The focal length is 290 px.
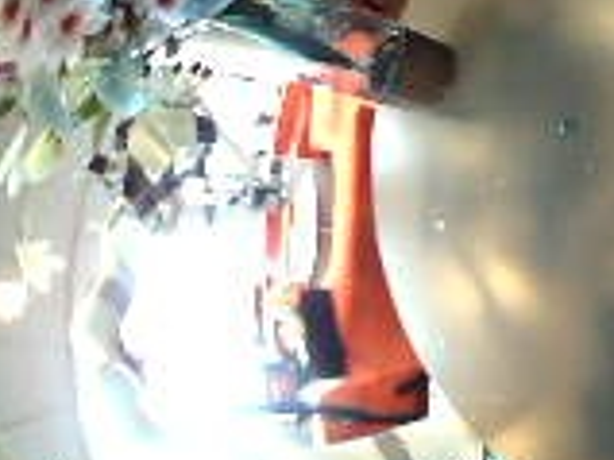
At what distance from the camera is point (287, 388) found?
3.756 m

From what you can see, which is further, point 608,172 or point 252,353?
point 252,353

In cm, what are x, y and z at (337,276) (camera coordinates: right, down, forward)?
(11.4, 17.9, 112.3)

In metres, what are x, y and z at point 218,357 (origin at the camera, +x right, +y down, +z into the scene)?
(-1.446, 1.877, 4.329)

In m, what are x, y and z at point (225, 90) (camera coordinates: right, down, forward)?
(-1.555, -2.408, 5.047)

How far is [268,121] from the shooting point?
536.2 cm

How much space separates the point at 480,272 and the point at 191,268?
4.940 metres

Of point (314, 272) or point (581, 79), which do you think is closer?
point (581, 79)

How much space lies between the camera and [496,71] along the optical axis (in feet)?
0.870

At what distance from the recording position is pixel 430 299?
0.376m

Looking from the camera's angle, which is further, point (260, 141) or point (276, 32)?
point (260, 141)

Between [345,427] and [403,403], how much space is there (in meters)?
0.357

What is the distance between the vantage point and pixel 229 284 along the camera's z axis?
4791mm

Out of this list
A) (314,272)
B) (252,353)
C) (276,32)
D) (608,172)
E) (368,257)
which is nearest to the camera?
(608,172)

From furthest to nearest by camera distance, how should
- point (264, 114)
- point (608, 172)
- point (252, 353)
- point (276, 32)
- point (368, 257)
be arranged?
point (264, 114), point (252, 353), point (368, 257), point (276, 32), point (608, 172)

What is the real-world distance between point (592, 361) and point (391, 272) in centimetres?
35.9

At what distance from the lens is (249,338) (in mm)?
4500

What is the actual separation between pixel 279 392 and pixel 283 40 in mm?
4158

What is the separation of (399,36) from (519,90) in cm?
17.1

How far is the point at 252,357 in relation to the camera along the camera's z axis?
14.569 ft

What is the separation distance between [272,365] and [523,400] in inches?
163.08

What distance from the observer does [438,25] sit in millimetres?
377

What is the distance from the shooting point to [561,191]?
18.7 cm
